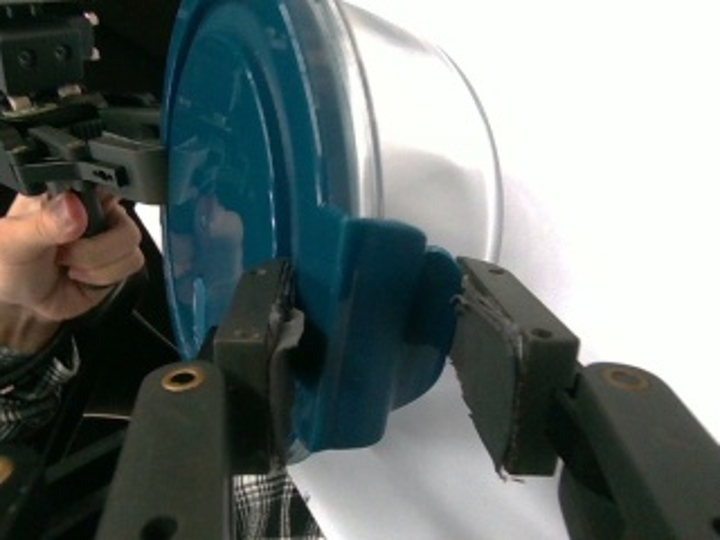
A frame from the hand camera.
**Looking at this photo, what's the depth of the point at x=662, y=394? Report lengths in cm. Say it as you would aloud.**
seven centimetres

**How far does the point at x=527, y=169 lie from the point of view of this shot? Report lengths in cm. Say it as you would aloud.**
seventeen centimetres

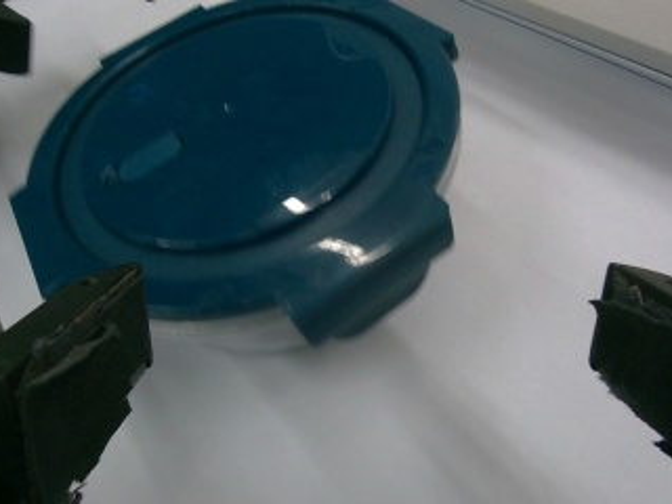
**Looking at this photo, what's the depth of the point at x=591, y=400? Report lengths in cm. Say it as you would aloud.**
fifteen centimetres

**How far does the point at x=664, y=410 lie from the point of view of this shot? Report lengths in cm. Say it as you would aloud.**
seven centimetres

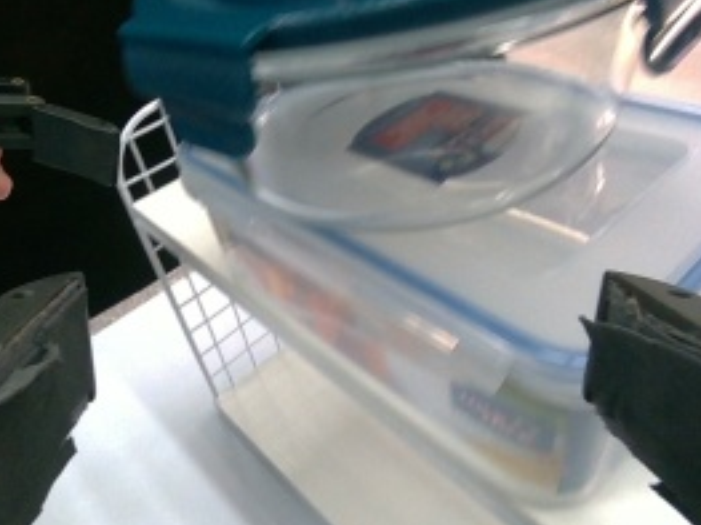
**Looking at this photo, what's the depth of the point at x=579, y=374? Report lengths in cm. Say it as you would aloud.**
thirteen centimetres

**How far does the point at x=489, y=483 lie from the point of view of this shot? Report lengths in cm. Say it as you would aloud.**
eighteen centimetres

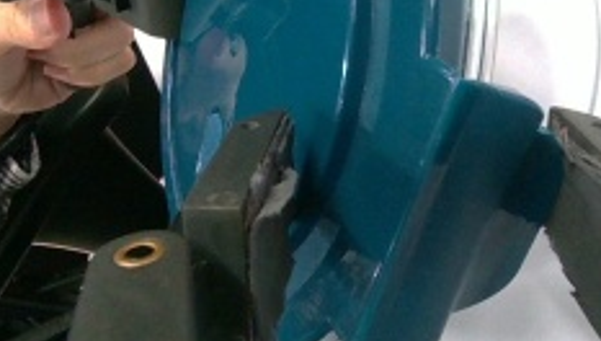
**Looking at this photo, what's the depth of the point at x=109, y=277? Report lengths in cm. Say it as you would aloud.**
seven centimetres

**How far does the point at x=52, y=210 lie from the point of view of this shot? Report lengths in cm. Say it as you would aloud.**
forty-six centimetres

